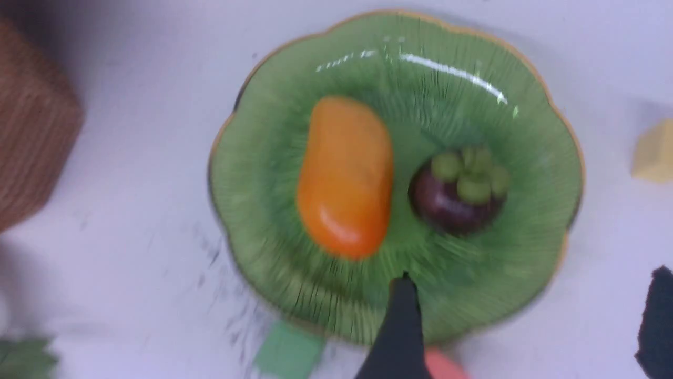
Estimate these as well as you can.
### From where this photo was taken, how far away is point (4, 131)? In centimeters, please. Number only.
31.8

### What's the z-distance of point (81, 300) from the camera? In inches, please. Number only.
14.3

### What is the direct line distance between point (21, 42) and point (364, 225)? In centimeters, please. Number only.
29.2

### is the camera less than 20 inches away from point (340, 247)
yes

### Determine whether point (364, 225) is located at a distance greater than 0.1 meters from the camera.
yes

